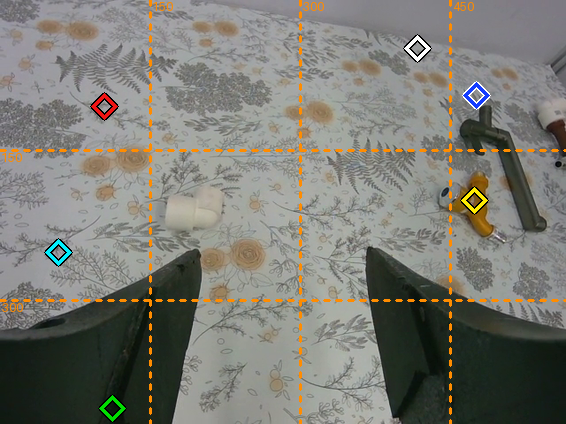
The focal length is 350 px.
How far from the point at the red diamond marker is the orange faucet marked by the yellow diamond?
about 51.7 centimeters
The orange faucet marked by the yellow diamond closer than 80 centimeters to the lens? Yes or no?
yes
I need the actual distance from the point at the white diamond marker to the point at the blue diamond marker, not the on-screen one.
about 15.1 centimeters
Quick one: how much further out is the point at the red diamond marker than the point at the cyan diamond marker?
about 9.7 centimeters
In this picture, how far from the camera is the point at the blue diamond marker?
about 66.9 centimeters
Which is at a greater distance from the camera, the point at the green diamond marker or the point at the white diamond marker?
the point at the white diamond marker
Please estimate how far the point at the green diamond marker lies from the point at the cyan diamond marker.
about 33.2 centimeters
